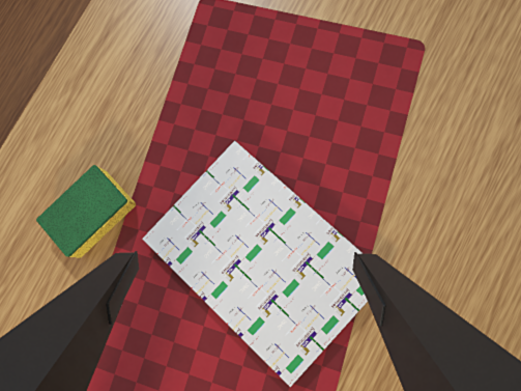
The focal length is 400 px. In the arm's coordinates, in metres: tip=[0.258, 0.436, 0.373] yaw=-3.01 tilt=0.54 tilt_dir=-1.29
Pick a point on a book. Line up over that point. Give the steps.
Book: at (261, 261)
Spot straight below the gripper: (270, 267)
Gap right in the picture ~ -0.010 m
Gap up in the picture ~ 0.006 m
Picture right, in the arm's axes = (cos(yaw), sin(yaw)) = (cos(-3.01), sin(-3.01)) = (-0.991, -0.131)
Picture up, in the arm's axes = (-sin(yaw), cos(yaw)) = (0.131, -0.991)
Move = gap right * picture right + gap up * picture up = -0.010 * (-0.991, -0.131) + 0.006 * (0.131, -0.991) = (0.011, -0.005) m
New position = tip + move = (0.258, 0.436) + (0.011, -0.005) = (0.269, 0.431) m
Length of the move = sqrt(0.011**2 + (-0.005)**2) = 0.012 m
Already lined up (within 0.02 m)? 0.012 < 0.02, so yes
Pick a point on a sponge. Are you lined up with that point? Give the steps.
Sponge: at (85, 212)
Spot straight below the gripper: (270, 267)
Gap right in the picture ~ -0.204 m
Gap up in the picture ~ 0.060 m
Picture right, in the arm's axes = (cos(yaw), sin(yaw)) = (cos(-3.01), sin(-3.01)) = (-0.991, -0.131)
Picture up, in the arm's axes = (-sin(yaw), cos(yaw)) = (0.131, -0.991)
Move = gap right * picture right + gap up * picture up = -0.204 * (-0.991, -0.131) + 0.060 * (0.131, -0.991) = (0.210, -0.033) m
New position = tip + move = (0.258, 0.436) + (0.210, -0.033) = (0.468, 0.403) m
Length of the move = sqrt(0.210**2 + (-0.033)**2) = 0.213 m
Lined up (within 0.02 m)? 0.213 >= 0.02, so no
